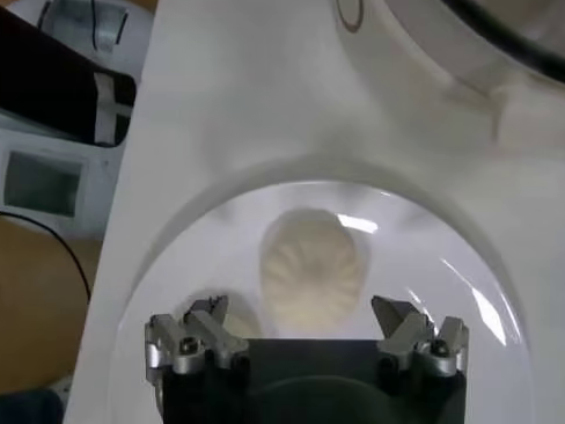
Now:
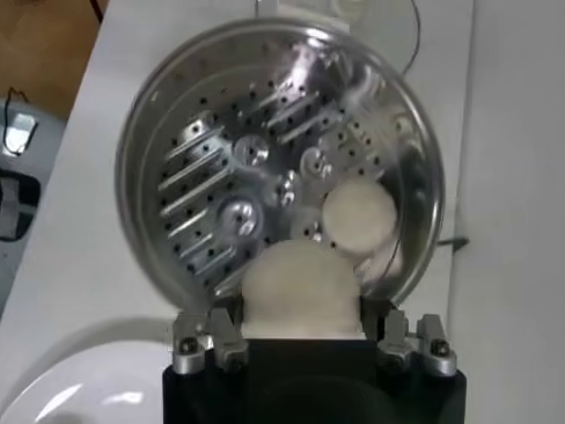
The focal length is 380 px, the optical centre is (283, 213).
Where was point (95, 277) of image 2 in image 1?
[245, 103]
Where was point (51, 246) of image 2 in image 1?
[179, 60]
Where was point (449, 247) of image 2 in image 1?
out of view
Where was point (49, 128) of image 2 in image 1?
[138, 20]
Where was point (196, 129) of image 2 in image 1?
out of view
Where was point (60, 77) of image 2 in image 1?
out of view
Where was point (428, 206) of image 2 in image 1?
out of view
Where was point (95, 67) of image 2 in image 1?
out of view
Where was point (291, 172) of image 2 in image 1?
out of view
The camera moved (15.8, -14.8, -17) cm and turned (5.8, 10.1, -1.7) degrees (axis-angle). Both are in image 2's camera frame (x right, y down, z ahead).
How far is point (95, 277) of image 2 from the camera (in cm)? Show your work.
Same point in image 1: (245, 103)
Lens distortion: small
Without the rotation = (245, 103) rotated by (-5.8, -10.1, 1.7) degrees = (180, 139)
Shift in y = 139 - 277 = -138 px
Pixels from centre = 139 - 213 = -74 px
Depth = (focal length · move down - pixels from centre · move ahead) / shift = (380 · (-14.8) - (-74) · (-17)) / (-138) = (-5624 - 1258) / (-138) = -6882 / (-138) = 49.9 cm
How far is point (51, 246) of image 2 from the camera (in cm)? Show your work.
Same point in image 1: (179, 60)
Lens distortion: small
Without the rotation = (179, 60) rotated by (-5.8, -10.1, 1.7) degrees = (112, 91)
Shift in y = 91 - 246 = -155 px
Pixels from centre = 91 - 213 = -122 px
Depth = (focal length · move down - pixels from centre · move ahead) / shift = (380 · (-14.8) - (-122) · (-17)) / (-155) = (-5624 - 2074) / (-155) = -7698 / (-155) = 49.7 cm
